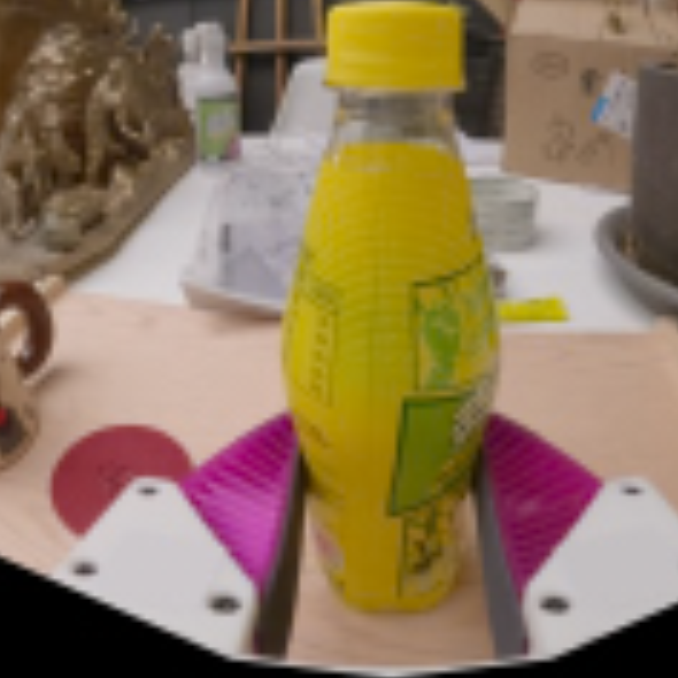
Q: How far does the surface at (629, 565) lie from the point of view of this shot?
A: 7.8 cm
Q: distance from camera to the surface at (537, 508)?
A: 11.0 cm
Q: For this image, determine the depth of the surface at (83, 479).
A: 26.0 cm
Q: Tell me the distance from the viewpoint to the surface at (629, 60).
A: 50.4 cm
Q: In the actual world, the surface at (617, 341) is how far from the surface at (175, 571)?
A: 36.0 cm
